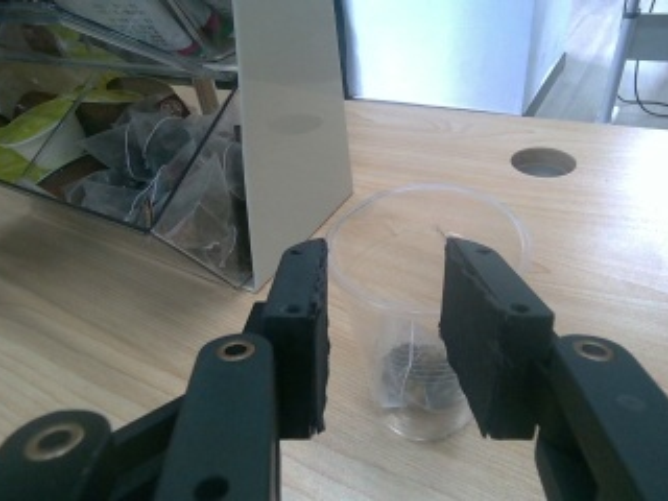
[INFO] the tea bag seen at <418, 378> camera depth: 16.6 centimeters
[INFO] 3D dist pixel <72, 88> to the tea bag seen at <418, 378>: 36.1 centimeters
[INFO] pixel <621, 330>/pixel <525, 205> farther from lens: pixel <525, 205>
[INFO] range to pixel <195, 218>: 23.7 centimeters
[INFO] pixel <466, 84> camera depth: 175.1 centimeters
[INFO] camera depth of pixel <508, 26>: 155.6 centimeters
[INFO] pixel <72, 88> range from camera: 36.8 centimeters
